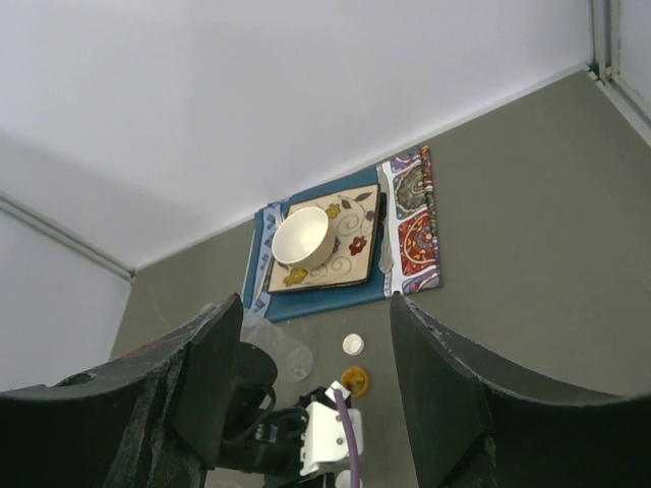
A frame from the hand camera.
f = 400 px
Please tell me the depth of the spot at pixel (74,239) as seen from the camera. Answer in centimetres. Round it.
Approximately 101 cm.
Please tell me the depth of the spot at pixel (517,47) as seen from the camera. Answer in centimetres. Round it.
Approximately 67 cm.
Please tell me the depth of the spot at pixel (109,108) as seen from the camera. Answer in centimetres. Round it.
Approximately 74 cm.
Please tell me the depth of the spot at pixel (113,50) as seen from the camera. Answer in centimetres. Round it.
Approximately 66 cm.
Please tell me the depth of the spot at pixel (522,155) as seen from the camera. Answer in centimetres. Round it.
Approximately 63 cm.
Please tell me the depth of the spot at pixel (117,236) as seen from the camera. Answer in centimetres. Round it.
Approximately 102 cm.
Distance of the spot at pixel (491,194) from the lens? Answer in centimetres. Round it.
Approximately 62 cm.
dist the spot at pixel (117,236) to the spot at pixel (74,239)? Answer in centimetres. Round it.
Approximately 11 cm.
